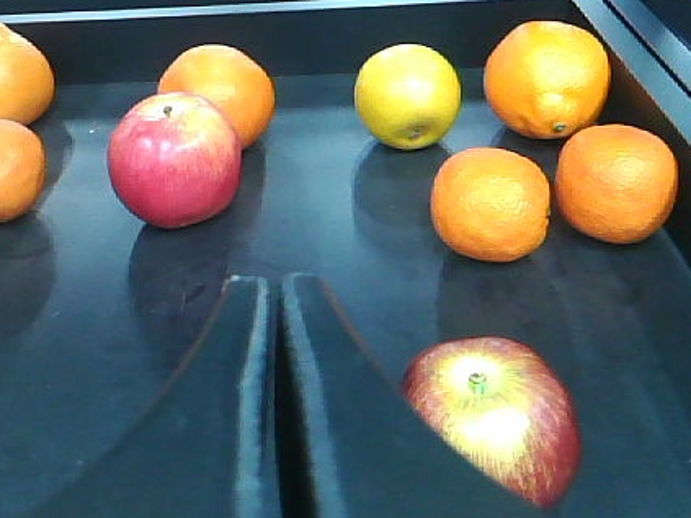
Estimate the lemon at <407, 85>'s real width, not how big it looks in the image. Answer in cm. The lemon at <407, 85>: about 8.1cm.
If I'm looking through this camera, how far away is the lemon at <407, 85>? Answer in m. 0.630m, roughly.
